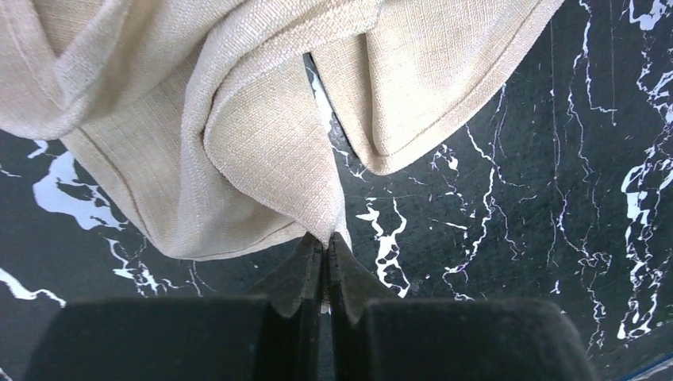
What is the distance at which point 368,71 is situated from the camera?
0.16 m

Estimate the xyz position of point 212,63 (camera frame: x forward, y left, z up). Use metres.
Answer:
(0.108, 0.037, 0.041)

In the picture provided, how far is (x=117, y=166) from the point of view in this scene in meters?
0.15

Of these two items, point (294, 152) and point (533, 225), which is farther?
point (533, 225)

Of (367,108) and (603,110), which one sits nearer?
(367,108)

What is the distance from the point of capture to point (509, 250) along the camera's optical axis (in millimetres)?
241

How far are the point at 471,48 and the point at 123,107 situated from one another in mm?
156

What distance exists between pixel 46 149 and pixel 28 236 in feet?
0.15

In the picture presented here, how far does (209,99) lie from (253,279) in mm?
117

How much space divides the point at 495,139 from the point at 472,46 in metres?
0.06

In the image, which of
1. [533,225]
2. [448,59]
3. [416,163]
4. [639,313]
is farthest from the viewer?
[639,313]

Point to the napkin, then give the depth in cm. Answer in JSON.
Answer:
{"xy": [263, 152], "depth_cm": 13.5}

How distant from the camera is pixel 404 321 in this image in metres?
0.03

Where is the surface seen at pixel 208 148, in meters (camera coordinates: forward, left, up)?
(0.126, 0.045, 0.017)

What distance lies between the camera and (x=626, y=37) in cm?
19.0

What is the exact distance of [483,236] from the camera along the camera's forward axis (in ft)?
0.75

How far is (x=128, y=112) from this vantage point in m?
0.14

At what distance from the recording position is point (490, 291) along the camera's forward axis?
10.05 inches
